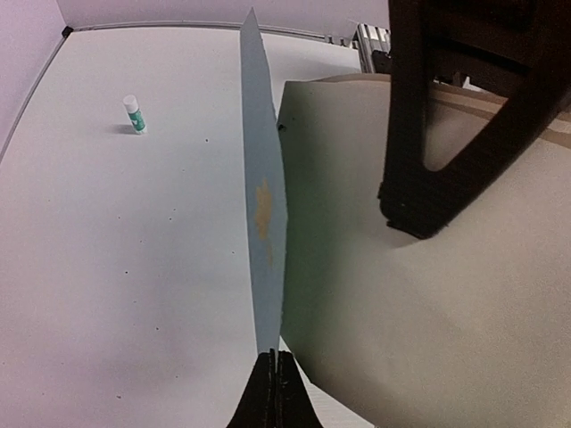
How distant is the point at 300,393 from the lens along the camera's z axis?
0.221ft

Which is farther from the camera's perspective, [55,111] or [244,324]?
[55,111]

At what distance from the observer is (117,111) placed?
0.48m

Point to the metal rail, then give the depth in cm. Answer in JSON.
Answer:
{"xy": [370, 40], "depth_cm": 62.1}

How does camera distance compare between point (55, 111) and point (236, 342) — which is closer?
point (236, 342)

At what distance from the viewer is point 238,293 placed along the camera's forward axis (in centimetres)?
39.9

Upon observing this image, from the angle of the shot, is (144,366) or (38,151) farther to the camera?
(38,151)

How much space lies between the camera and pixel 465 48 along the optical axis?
0.07 m

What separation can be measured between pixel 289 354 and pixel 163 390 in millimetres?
355

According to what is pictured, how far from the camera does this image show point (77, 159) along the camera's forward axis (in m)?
0.44

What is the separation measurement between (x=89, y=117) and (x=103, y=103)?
3.7 centimetres

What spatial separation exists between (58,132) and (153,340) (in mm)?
408

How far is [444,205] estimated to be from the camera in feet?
0.20

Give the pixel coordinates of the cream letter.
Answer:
[401,303]

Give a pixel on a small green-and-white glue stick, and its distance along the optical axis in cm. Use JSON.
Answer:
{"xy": [134, 114], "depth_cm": 42.0}

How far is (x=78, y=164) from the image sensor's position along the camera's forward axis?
435 millimetres

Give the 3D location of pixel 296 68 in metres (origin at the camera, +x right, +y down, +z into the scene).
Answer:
(0.039, -0.281, 0.565)

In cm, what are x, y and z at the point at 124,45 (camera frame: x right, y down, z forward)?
(-33.4, -35.6, 54.3)

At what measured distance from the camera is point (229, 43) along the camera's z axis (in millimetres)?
571

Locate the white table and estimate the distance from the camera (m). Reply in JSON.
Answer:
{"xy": [134, 267], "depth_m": 0.392}

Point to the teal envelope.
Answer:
(264, 205)

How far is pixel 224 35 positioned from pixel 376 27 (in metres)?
0.37
